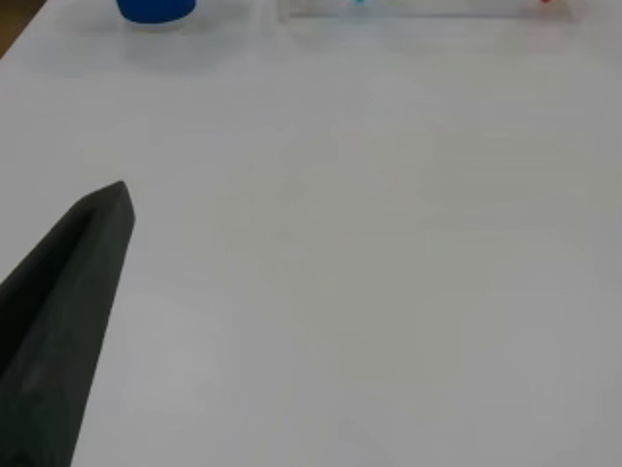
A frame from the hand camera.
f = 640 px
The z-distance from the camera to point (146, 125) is 397 mm.
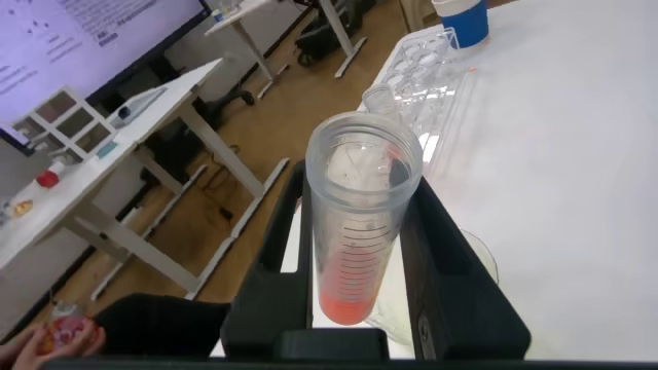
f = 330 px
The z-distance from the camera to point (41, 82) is 2137 mm.
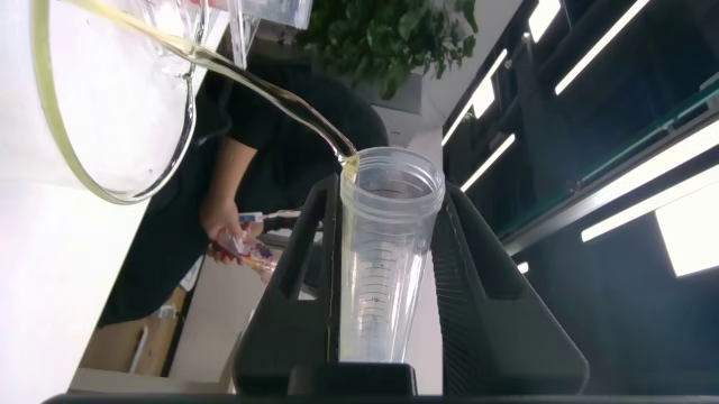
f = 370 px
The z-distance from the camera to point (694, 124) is 1906 mm.
